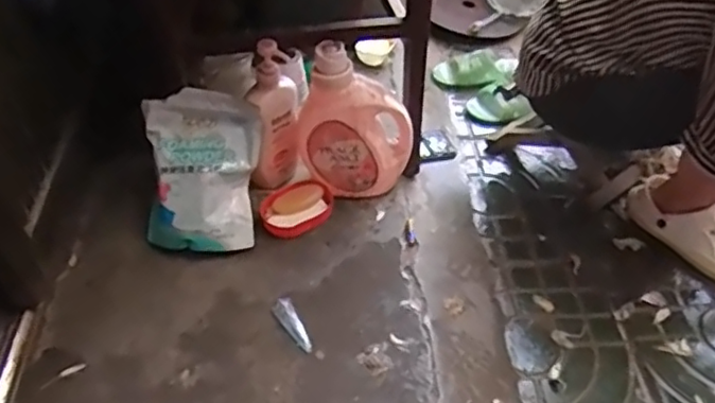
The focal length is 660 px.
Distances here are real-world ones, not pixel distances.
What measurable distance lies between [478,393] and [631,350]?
0.260m

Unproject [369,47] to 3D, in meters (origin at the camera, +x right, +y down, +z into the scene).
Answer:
(0.026, -0.332, 1.427)

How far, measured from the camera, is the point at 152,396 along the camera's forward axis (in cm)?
87.3

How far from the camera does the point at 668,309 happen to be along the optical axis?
1023 millimetres

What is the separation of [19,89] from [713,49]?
0.921 m

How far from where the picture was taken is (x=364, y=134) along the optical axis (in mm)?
1018

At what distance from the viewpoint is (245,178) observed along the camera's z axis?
3.405 feet

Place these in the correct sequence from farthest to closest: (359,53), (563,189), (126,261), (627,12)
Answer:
(359,53), (563,189), (126,261), (627,12)

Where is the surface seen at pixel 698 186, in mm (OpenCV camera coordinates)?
(472, -21, 919)

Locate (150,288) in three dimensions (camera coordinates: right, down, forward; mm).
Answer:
(-309, 131, 990)

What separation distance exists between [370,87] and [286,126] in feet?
0.494

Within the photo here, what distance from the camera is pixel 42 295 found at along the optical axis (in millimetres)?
962

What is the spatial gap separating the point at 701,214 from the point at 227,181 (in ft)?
2.493

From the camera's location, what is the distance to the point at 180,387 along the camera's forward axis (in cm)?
87.2

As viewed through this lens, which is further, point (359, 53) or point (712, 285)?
point (359, 53)

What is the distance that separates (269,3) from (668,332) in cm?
91.0

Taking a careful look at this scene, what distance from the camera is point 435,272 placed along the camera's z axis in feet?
3.325

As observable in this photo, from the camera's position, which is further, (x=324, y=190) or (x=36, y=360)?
(x=324, y=190)

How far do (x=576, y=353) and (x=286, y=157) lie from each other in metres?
0.538

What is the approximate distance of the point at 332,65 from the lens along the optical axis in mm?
952

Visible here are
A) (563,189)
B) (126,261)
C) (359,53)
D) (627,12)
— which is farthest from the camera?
(359,53)

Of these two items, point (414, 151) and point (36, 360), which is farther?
point (414, 151)

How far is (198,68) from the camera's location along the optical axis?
1160 millimetres
